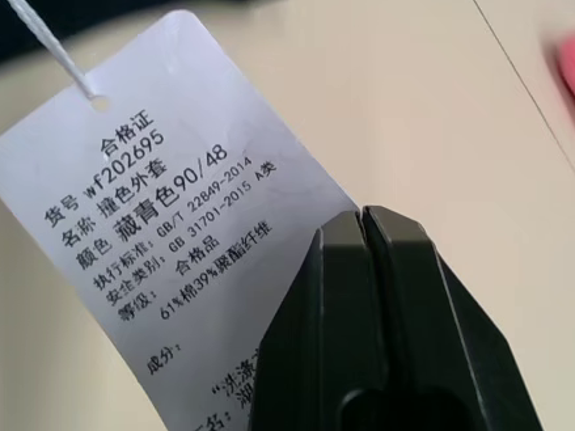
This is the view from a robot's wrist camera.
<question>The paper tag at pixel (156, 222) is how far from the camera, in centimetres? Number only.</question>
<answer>10.1</answer>
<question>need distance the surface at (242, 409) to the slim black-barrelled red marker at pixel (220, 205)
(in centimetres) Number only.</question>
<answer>not found</answer>
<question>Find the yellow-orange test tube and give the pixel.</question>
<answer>not in this picture</answer>
